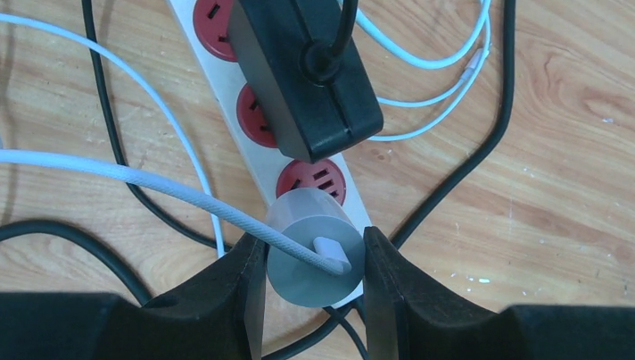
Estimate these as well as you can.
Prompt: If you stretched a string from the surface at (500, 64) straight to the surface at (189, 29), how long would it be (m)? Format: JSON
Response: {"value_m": 0.19}

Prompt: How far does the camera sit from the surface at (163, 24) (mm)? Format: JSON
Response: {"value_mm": 200}

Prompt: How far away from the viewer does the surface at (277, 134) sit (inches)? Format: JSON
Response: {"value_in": 7}

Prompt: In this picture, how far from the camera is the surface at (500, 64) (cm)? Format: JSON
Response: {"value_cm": 25}

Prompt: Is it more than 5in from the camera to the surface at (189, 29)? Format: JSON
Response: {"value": true}

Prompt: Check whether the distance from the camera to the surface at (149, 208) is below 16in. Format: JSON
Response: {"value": true}

